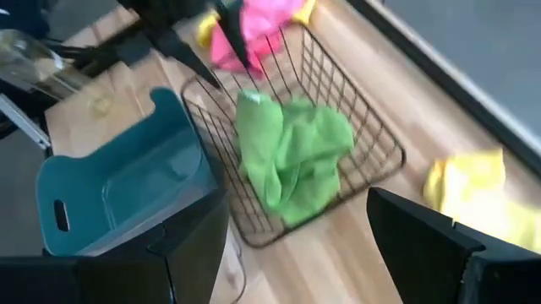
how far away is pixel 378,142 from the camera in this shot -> roughly 0.451 meters
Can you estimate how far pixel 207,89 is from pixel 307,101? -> roughly 0.216 meters
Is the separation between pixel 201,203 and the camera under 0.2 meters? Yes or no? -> yes
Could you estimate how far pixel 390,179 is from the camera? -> roughly 0.426 meters
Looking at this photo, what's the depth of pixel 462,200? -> roughly 0.371 meters
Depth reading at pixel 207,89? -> roughly 0.575 meters
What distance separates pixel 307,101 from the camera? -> roughly 0.507 meters
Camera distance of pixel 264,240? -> roughly 0.445 meters
